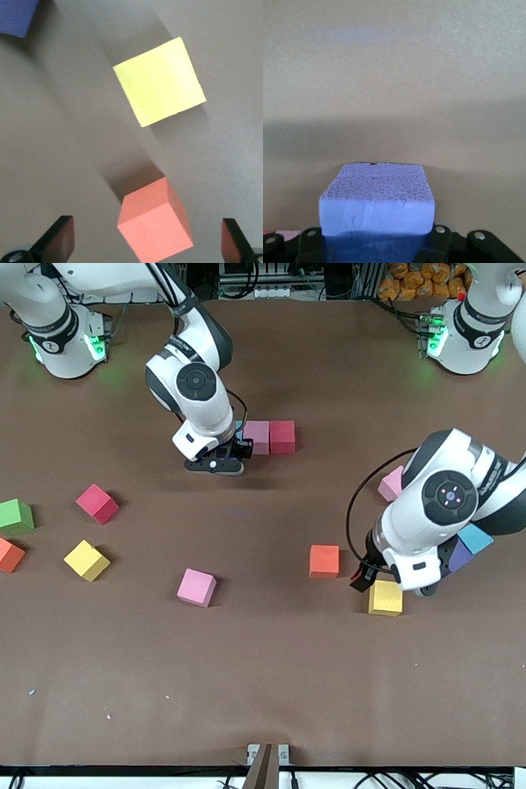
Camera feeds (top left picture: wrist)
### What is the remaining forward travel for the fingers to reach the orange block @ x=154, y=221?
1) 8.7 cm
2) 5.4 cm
1

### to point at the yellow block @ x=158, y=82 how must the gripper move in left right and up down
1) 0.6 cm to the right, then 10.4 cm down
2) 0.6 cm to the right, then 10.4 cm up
2

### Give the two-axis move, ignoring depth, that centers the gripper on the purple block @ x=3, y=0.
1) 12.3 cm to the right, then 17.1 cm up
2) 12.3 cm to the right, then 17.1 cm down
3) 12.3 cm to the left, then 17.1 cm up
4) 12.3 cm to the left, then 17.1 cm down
3

